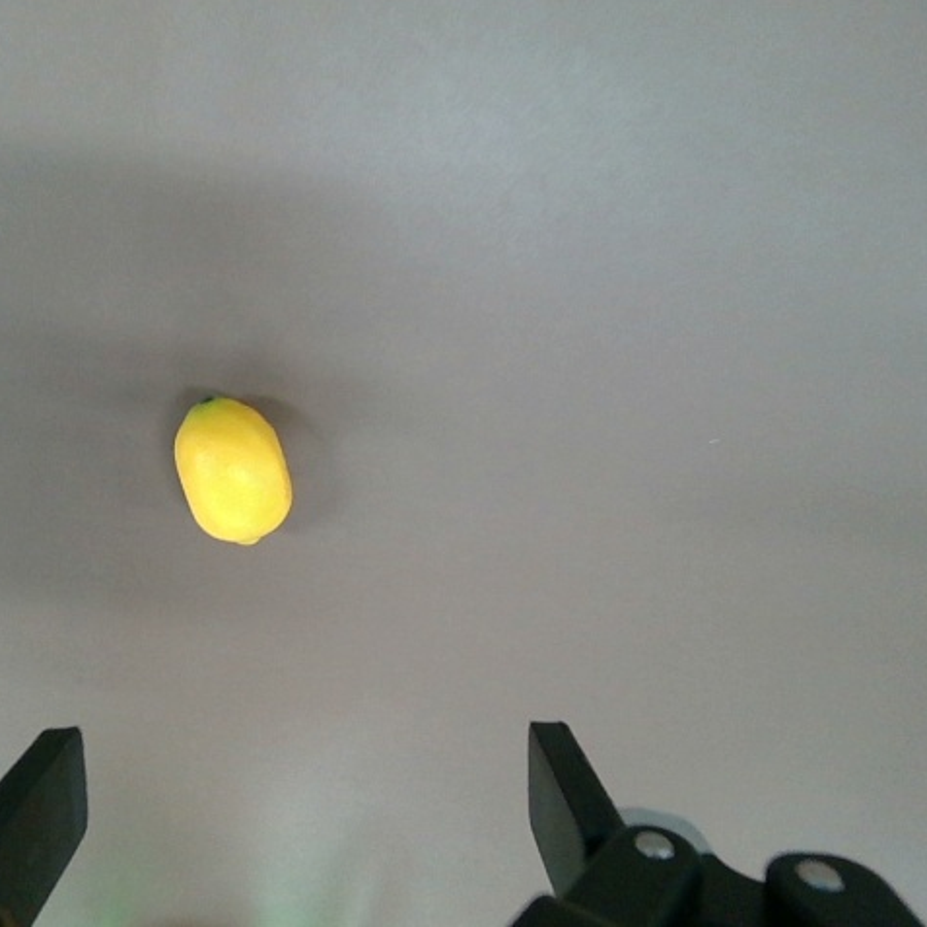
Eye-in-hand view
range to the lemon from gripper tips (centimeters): 27
